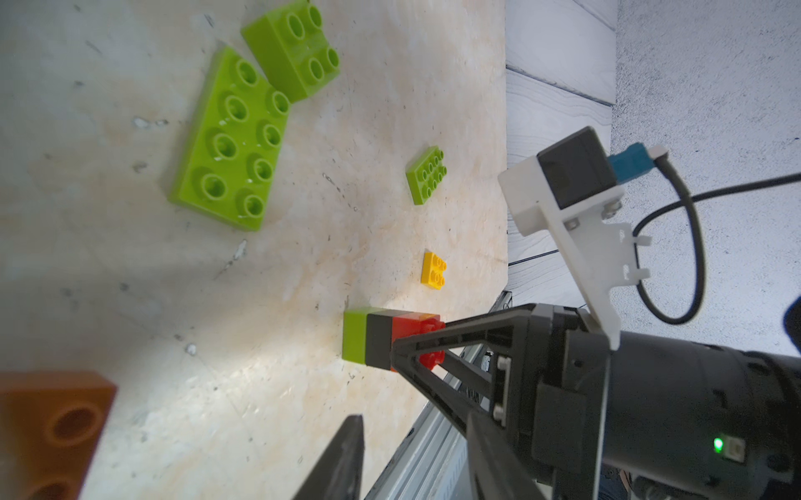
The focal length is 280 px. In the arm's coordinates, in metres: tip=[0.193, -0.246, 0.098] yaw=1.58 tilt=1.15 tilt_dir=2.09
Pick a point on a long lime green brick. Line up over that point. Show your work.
Long lime green brick: pixel (223, 181)
Going straight down, the gripper lands at: (254, 378)
Gap right in the picture ≈ -0.021 m
Gap up in the picture ≈ 0.081 m
Picture right, in the arm's axes = (cos(yaw), sin(yaw)) = (cos(1.58), sin(1.58)) = (-0.009, 1.000)
Picture up, in the arm's axes = (-sin(yaw), cos(yaw)) = (-1.000, -0.009)
Move = gap right × picture right + gap up × picture up = -0.021 × (-0.009, 1.000) + 0.081 × (-1.000, -0.009) = (-0.081, -0.022) m
Goal = tip + move = (0.193, -0.246) + (-0.081, -0.022) = (0.112, -0.268) m
Distance to move = √((-0.081)² + (-0.022)²) = 0.084 m
Lined up to begin with (within 0.02 m)? 0.084 ≥ 0.02, so no
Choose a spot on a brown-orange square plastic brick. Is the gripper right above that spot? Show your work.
Brown-orange square plastic brick: pixel (81, 393)
Going straight down, the gripper lands at: (254, 378)
Gap right in the picture ≈ -0.059 m
Gap up in the picture ≈ 0.020 m (measured in the arm's xy plane; from this camera angle, the point appears below the landing spot)
Picture right, in the arm's axes = (cos(yaw), sin(yaw)) = (cos(1.58), sin(1.58)) = (-0.009, 1.000)
Picture up, in the arm's axes = (-sin(yaw), cos(yaw)) = (-1.000, -0.009)
Move = gap right × picture right + gap up × picture up = -0.059 × (-0.009, 1.000) + 0.020 × (-1.000, -0.009) = (-0.019, -0.059) m
Goal = tip + move = (0.193, -0.246) + (-0.019, -0.059) = (0.174, -0.305) m
Distance to move = √((-0.019)² + (-0.059)²) = 0.062 m
Lined up (within 0.02 m)? 0.062 ≥ 0.02, so no
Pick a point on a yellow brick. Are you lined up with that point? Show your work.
Yellow brick: pixel (435, 266)
Going straight down, the gripper lands at: (254, 378)
Gap right in the picture ≈ 0.188 m
Gap up in the picture ≈ 0.047 m
Picture right, in the arm's axes = (cos(yaw), sin(yaw)) = (cos(1.58), sin(1.58)) = (-0.009, 1.000)
Picture up, in the arm's axes = (-sin(yaw), cos(yaw)) = (-1.000, -0.009)
Move = gap right × picture right + gap up × picture up = 0.188 × (-0.009, 1.000) + 0.047 × (-1.000, -0.009) = (-0.049, 0.188) m
Goal = tip + move = (0.193, -0.246) + (-0.049, 0.188) = (0.144, -0.058) m
Distance to move = √((-0.049)² + 0.188²) = 0.194 m
Lined up (within 0.02 m)? 0.194 ≥ 0.02, so no
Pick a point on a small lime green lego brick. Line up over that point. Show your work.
Small lime green lego brick: pixel (426, 172)
Going straight down, the gripper lands at: (254, 378)
Gap right in the picture ≈ 0.159 m
Gap up in the picture ≈ 0.132 m
Picture right, in the arm's axes = (cos(yaw), sin(yaw)) = (cos(1.58), sin(1.58)) = (-0.009, 1.000)
Picture up, in the arm's axes = (-sin(yaw), cos(yaw)) = (-1.000, -0.009)
Move = gap right × picture right + gap up × picture up = 0.159 × (-0.009, 1.000) + 0.132 × (-1.000, -0.009) = (-0.133, 0.158) m
Goal = tip + move = (0.193, -0.246) + (-0.133, 0.158) = (0.060, -0.088) m
Distance to move = √((-0.133)² + 0.158²) = 0.207 m
Lined up to begin with (within 0.02 m)? 0.207 ≥ 0.02, so no
